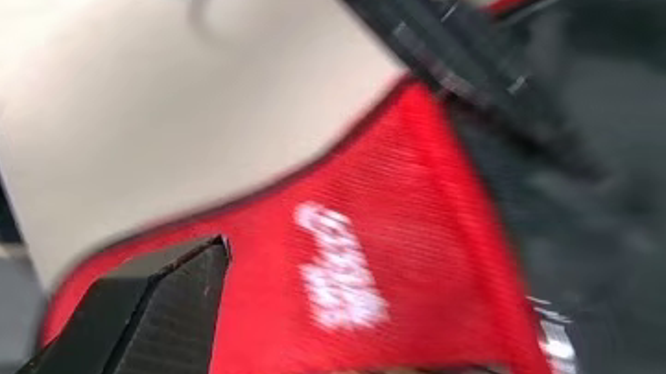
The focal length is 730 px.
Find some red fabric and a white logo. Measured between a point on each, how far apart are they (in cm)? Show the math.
Red fabric: at (371, 262), depth ~ 17.3 cm
White logo: at (338, 280), depth ~ 17.4 cm
Offset in the image plane ~ 0.9 cm
Depth offset = 17.4 - 17.3 = 0.1 cm
Straight-line distance = sqrt(offset in the image plane**2 + depth offset**2) = sqrt(0.9**2 + 0.1**2) = 0.9 cm
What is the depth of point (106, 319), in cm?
7.2
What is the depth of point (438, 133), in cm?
17.5
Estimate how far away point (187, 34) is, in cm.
24.1
